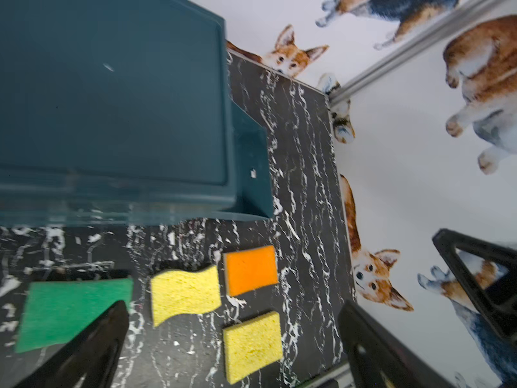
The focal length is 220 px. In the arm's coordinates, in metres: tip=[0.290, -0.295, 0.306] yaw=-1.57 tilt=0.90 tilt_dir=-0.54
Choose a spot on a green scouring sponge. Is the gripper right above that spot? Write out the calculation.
Green scouring sponge: at (64, 306)
Going straight down, the gripper lands at: (131, 269)
Offset right in the image ≈ -0.075 m
Offset up in the image ≈ -0.037 m
Image right, in the arm's axes = (cos(yaw), sin(yaw)) = (cos(-1.57), sin(-1.57)) = (0.001, -1.000)
Image up, in the arm's axes = (-sin(yaw), cos(yaw)) = (1.000, 0.001)
Move = offset right · image right + offset up · image up = -0.075 · (0.001, -1.000) + (-0.037) · (1.000, 0.001) = (-0.037, 0.075) m
Target = tip + move = (0.290, -0.295) + (-0.037, 0.075) = (0.253, -0.220) m
Distance to move = √((-0.037)² + 0.075²) = 0.084 m
Lined up (within 0.02 m)? 0.084 ≥ 0.02, so no
